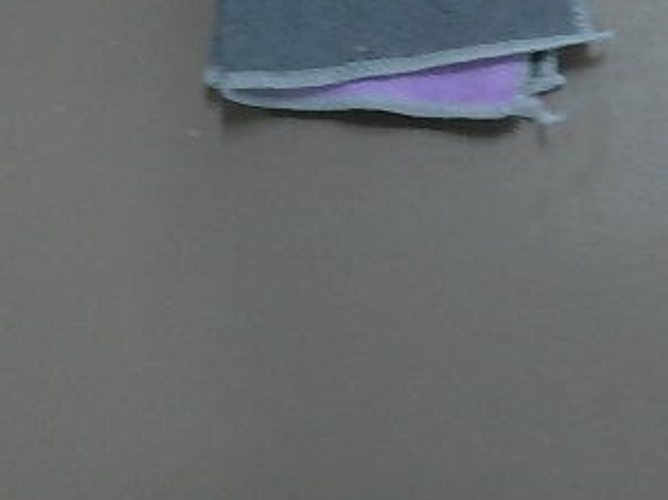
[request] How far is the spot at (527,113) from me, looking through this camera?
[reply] 349 mm, roughly.
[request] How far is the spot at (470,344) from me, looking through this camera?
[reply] 336 mm, roughly.
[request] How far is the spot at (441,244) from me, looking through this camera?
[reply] 346 mm, roughly.
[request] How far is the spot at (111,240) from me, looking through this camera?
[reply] 366 mm, roughly.
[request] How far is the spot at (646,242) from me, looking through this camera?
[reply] 335 mm, roughly.
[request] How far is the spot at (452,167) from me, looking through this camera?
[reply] 353 mm, roughly.
